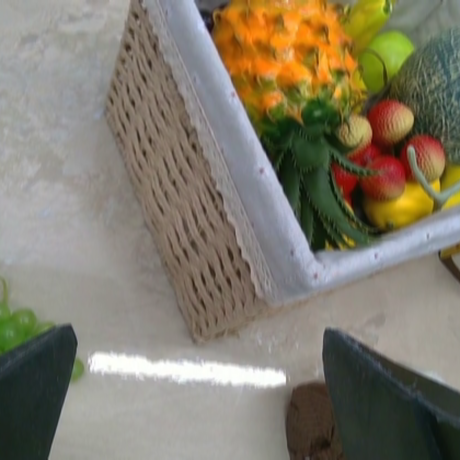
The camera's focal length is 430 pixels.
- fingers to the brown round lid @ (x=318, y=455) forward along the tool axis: 30 millimetres.
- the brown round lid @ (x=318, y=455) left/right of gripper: Right.
